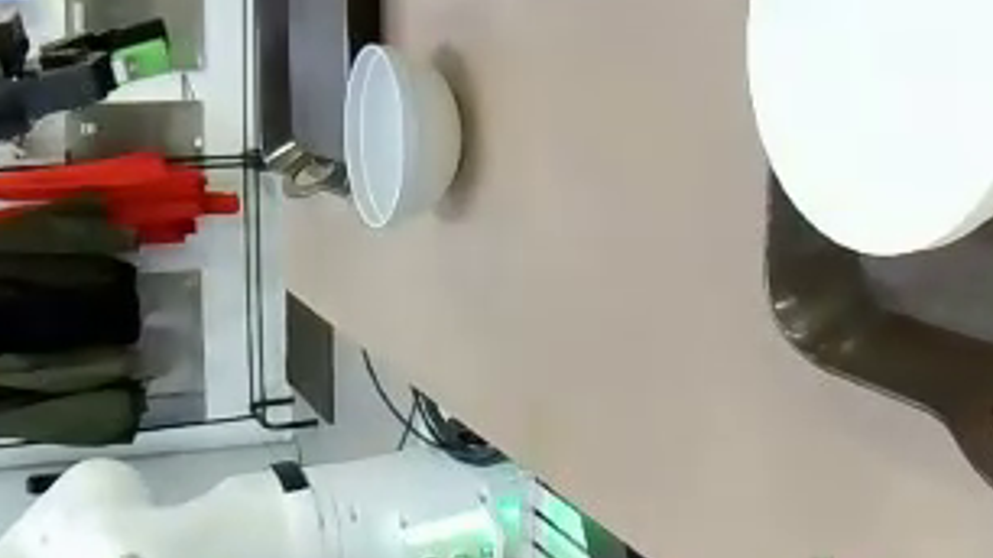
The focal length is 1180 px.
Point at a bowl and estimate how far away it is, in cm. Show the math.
Pixel: (397, 98)
Edge pixels: (402, 53), (402, 222)
Span in pixels = 222 − 53 = 169 px
Real span ≈ 9.9 cm
Depth = focal length × real span / span in pixels = 1180 × 9.9 / 169 = 69.1 cm
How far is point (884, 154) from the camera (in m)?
0.30
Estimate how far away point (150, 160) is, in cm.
407.1
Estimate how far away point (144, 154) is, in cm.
410.0
